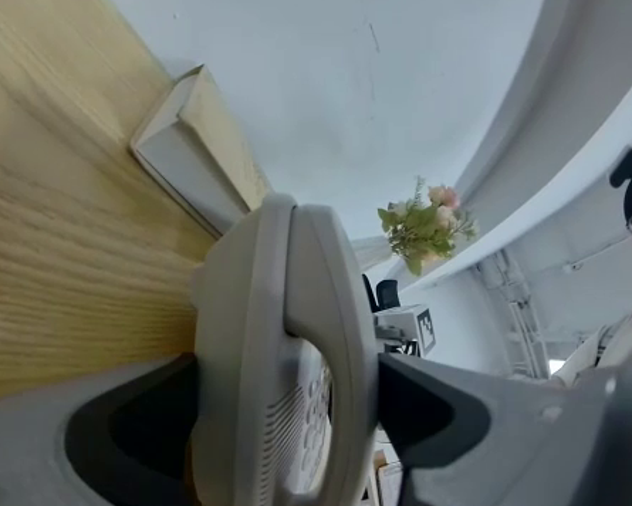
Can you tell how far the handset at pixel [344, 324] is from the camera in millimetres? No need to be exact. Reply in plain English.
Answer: The depth is 64 mm.
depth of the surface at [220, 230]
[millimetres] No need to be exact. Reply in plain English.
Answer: 192 mm, roughly.
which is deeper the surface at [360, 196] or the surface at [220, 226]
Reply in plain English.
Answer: The surface at [360, 196] is more distant.
